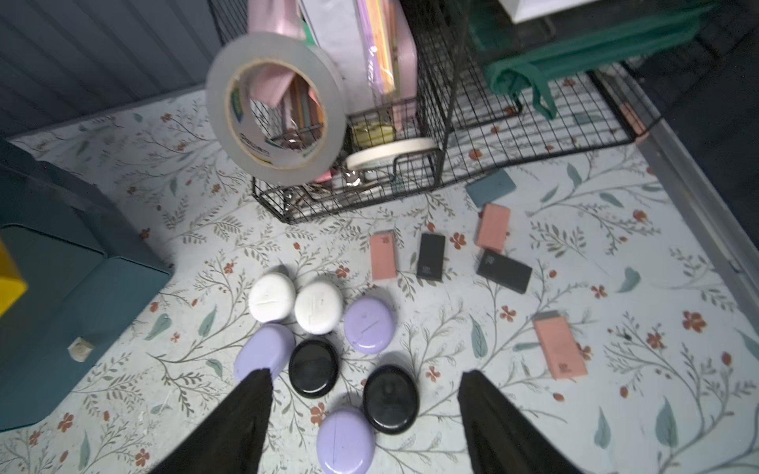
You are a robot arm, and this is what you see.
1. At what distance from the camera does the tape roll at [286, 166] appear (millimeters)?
around 237 mm
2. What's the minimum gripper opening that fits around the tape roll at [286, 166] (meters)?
around 0.111 m
